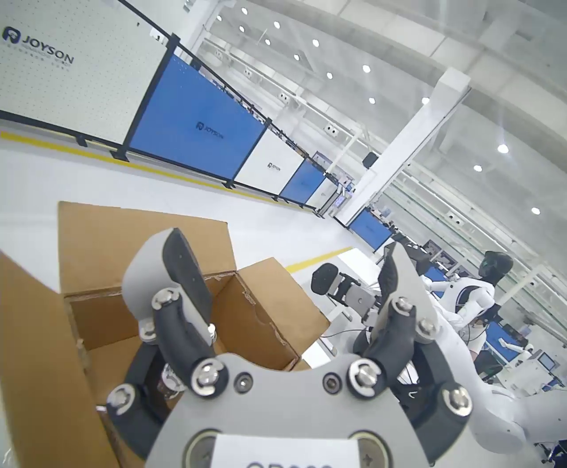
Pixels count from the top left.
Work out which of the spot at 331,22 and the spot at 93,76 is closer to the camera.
the spot at 93,76

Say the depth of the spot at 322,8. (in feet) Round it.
18 feet

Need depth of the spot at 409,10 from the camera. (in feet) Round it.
15 feet

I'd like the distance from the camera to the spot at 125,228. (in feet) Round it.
1 foot

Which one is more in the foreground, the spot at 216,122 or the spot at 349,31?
the spot at 216,122

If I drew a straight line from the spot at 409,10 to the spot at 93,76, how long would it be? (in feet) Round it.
22 feet

